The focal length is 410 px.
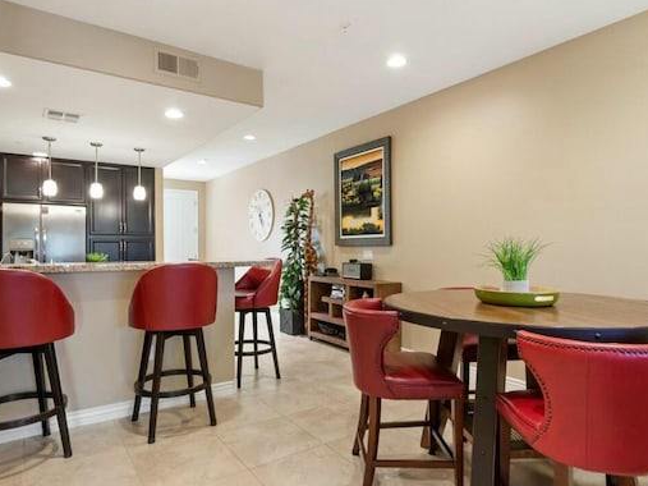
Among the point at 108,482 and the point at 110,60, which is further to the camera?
the point at 110,60

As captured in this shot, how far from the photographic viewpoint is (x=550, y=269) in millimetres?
3072

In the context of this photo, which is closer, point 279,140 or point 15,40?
point 15,40

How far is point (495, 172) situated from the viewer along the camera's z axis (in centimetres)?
343

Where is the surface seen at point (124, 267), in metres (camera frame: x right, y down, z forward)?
(-1.26, 0.16, 2.57)

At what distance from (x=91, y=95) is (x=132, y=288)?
1.54 meters

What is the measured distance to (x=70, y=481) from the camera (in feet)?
6.43

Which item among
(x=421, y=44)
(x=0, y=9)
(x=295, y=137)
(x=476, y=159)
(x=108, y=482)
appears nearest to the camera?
(x=108, y=482)

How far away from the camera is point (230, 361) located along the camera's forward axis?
322 centimetres

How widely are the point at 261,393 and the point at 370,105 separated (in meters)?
2.99

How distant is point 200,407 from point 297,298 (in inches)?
100

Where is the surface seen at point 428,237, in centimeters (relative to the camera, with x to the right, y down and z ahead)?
(102, -5, 401)

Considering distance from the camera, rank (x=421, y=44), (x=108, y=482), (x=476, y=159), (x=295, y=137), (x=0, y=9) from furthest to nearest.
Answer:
(x=295, y=137)
(x=476, y=159)
(x=421, y=44)
(x=0, y=9)
(x=108, y=482)

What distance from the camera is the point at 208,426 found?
2586 mm

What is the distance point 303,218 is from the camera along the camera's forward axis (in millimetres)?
5559

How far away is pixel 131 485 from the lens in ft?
6.34

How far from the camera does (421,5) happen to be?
253cm

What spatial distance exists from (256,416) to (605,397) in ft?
7.05

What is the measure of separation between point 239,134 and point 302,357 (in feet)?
9.69

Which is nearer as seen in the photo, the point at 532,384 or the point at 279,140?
the point at 532,384

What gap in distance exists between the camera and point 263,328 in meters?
5.96

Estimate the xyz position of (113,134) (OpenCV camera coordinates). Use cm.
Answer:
(-217, -111, 420)

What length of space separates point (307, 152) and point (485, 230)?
2936mm
